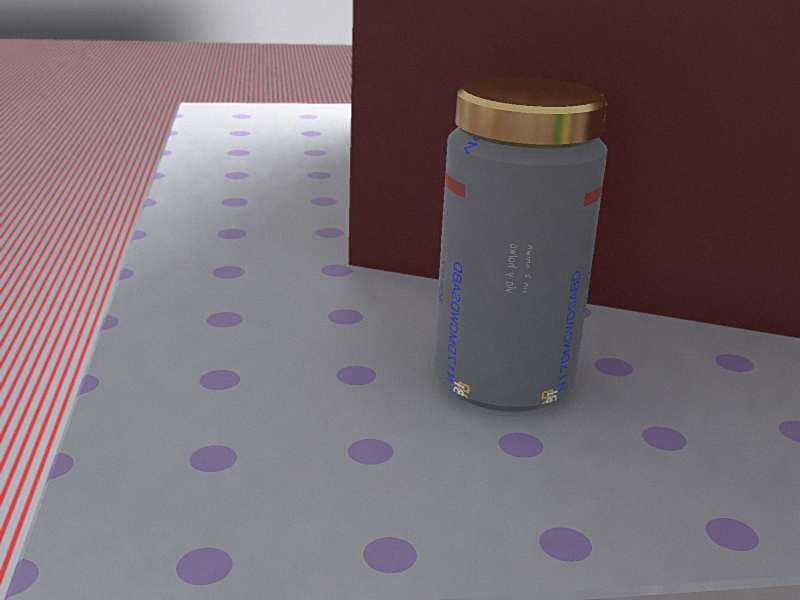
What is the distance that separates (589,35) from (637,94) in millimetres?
35

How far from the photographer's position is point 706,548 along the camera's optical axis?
30.4 cm

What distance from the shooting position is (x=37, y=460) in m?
1.383

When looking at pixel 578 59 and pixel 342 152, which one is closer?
pixel 578 59

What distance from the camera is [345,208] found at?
60.0 cm

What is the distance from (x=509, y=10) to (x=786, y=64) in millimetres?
126

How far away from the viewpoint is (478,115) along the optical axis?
333mm

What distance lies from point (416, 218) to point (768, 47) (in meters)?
0.188

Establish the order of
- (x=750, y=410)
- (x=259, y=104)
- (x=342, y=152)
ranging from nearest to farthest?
(x=750, y=410)
(x=342, y=152)
(x=259, y=104)

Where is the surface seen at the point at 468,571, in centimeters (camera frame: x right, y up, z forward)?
(2.2, -8.6, 29.0)

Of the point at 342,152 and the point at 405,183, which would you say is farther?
the point at 342,152

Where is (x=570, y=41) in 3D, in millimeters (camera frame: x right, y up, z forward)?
(80, 121, 430)

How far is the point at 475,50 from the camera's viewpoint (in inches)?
17.52

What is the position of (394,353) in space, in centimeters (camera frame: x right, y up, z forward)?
(-0.3, -2.4, 42.0)

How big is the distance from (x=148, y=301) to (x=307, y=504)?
0.606 ft

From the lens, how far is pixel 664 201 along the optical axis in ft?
1.461

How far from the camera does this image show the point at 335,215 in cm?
58.7

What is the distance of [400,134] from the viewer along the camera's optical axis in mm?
474

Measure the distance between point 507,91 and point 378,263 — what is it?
180 mm

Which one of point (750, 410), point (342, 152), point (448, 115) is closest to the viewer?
point (750, 410)

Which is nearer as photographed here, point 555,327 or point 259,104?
point 555,327

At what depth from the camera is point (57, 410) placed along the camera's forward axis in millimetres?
1511

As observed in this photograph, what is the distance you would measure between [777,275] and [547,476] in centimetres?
18.2
